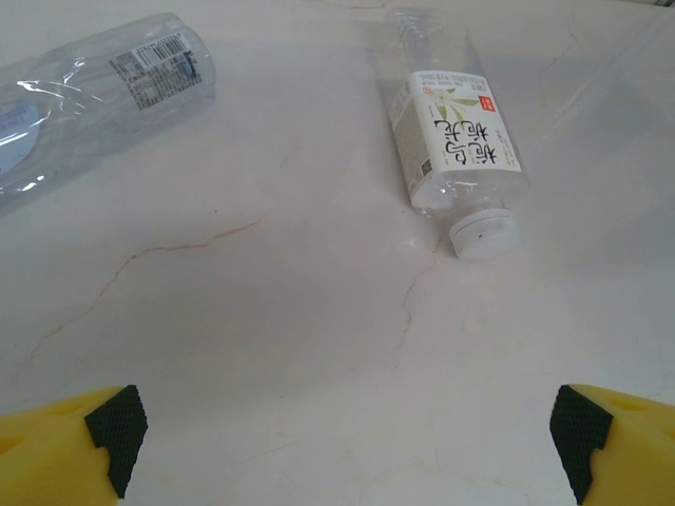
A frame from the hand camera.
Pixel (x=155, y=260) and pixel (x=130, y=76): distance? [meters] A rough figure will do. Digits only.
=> 0.09
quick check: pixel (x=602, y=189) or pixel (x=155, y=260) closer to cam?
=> pixel (x=155, y=260)
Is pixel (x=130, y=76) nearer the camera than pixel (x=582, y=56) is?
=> Yes.
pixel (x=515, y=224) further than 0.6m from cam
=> No.
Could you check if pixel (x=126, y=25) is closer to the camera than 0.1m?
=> No.
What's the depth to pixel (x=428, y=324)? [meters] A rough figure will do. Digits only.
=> 0.25
